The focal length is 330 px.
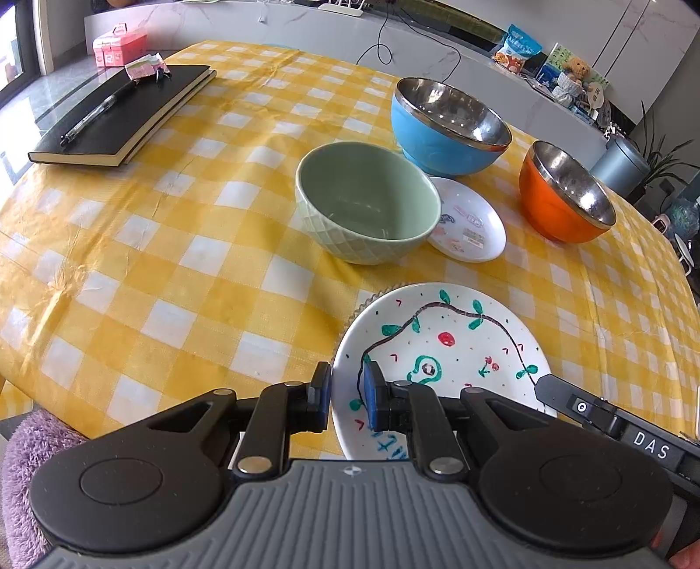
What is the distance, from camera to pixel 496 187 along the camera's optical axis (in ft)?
1.137

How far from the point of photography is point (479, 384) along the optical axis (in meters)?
0.180

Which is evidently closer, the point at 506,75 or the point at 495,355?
the point at 495,355

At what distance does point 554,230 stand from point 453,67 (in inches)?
52.96

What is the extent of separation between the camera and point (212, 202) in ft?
0.771

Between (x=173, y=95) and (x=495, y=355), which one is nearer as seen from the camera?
(x=495, y=355)

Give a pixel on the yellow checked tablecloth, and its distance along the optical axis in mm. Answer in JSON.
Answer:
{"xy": [174, 262], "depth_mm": 202}

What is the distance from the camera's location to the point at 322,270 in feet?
0.745

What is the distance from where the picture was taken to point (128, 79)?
0.274m

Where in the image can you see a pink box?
(119, 43)

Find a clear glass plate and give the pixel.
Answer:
(365, 301)

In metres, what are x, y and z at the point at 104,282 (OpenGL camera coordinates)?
(-0.172, 0.007, -0.180)

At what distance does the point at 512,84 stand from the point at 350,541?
170.8 centimetres

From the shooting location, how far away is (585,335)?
0.872ft

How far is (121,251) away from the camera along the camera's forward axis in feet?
0.638

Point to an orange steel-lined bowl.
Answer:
[566,192]

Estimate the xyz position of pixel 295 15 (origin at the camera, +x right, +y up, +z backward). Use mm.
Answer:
(-254, 1278, -1085)

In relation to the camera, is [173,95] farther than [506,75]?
No

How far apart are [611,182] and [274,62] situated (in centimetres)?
168.3

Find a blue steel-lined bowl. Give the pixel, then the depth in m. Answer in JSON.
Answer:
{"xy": [450, 120], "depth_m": 0.316}

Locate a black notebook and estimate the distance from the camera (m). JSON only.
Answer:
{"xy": [127, 114], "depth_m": 0.240}

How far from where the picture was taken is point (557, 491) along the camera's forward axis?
0.148 feet

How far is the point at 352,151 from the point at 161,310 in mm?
175
